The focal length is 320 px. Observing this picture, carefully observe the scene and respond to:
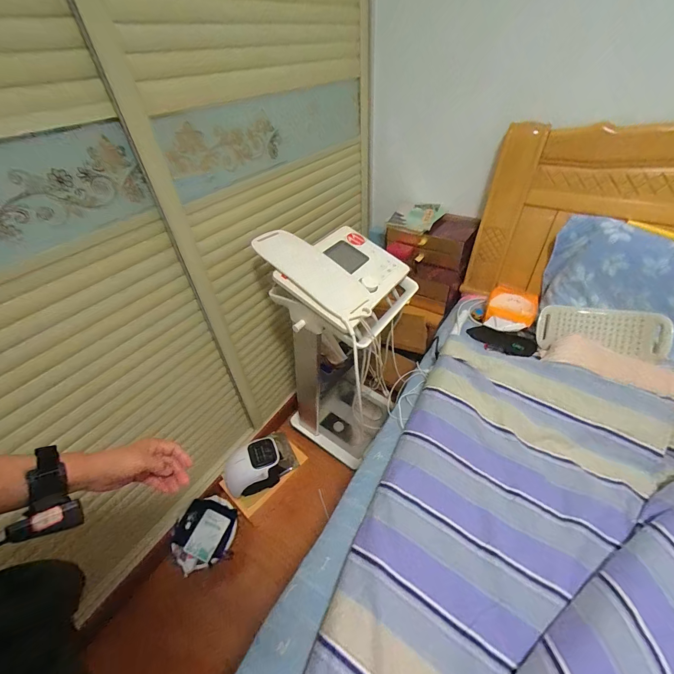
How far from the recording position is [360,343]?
0.855 meters

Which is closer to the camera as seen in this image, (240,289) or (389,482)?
(389,482)

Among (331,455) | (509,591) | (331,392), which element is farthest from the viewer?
(331,392)

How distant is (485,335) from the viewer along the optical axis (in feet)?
3.685

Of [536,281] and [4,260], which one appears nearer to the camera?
[4,260]

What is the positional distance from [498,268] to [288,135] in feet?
2.869

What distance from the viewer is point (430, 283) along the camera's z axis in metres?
1.280

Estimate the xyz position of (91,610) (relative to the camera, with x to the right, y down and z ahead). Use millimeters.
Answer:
(-729, 813, 952)

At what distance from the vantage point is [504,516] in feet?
2.188

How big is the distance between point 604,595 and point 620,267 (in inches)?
33.24

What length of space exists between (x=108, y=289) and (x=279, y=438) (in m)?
0.834

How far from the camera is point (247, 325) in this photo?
3.734ft

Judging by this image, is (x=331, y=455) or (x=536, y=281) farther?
(x=331, y=455)

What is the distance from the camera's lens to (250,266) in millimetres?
1050

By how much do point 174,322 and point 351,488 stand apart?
685 mm

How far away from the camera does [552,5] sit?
1134 mm

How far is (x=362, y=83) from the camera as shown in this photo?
120.8 centimetres

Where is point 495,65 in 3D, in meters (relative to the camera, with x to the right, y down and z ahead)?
(0.626, -1.074, 1.265)

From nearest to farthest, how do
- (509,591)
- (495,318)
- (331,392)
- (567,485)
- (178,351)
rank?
(509,591) → (567,485) → (178,351) → (495,318) → (331,392)

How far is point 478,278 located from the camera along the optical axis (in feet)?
4.137

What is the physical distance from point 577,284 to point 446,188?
0.793m

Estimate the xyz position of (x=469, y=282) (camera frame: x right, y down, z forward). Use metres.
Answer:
(0.528, -0.219, 1.280)

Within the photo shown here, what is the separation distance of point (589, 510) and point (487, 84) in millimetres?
1544
